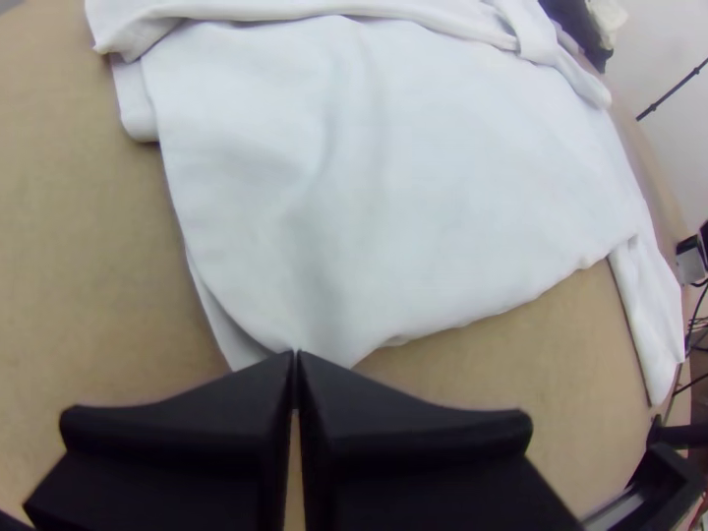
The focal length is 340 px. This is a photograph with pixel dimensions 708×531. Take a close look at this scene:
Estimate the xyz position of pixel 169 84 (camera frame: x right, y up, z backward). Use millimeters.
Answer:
(-94, 99, -143)

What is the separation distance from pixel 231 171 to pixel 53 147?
11.1 centimetres

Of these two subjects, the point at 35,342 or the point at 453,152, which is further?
the point at 453,152

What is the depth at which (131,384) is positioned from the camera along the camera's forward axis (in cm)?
11.0

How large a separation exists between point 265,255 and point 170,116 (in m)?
0.086

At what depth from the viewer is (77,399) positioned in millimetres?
98

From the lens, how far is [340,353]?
0.130 meters

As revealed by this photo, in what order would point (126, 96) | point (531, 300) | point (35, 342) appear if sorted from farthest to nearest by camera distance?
point (531, 300) > point (126, 96) > point (35, 342)

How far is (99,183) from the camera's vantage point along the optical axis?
5.02 inches

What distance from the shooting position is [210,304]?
125 millimetres

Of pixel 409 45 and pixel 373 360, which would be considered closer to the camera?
pixel 373 360

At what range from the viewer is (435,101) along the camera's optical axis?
0.200 meters

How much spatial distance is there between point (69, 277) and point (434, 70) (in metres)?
0.256

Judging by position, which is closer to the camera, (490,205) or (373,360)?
(373,360)

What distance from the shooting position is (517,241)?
188 mm

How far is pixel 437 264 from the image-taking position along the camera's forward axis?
15.6 cm

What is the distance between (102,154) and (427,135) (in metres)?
0.179

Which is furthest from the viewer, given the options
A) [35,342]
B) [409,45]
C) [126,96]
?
[409,45]

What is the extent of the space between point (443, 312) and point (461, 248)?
0.117 feet

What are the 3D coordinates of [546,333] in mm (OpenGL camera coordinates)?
(129, -43, -195)

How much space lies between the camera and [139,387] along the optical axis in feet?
0.363

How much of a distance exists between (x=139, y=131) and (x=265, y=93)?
0.224 feet

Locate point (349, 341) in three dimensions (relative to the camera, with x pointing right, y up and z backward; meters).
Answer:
(-0.001, -0.030, -0.131)
